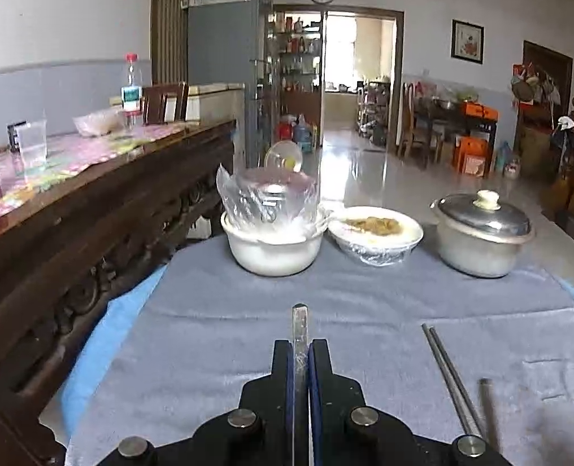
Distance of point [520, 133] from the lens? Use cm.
410.1 cm
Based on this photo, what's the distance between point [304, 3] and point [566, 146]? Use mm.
3614 mm
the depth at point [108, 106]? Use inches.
71.3 in
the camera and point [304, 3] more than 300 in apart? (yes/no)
no
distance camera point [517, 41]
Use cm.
357.5 cm
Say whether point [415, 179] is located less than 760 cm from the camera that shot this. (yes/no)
yes
